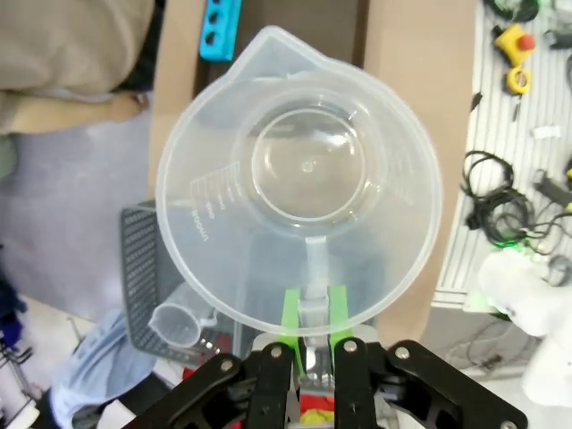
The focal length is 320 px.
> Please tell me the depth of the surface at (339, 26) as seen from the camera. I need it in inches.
19.5 in.
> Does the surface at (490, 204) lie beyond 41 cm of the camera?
Yes.
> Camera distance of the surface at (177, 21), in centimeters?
51.7 cm.
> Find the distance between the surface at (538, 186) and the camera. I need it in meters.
0.627 m.
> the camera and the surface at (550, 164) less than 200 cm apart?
Yes.
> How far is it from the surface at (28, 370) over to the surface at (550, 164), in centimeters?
403.2 cm.
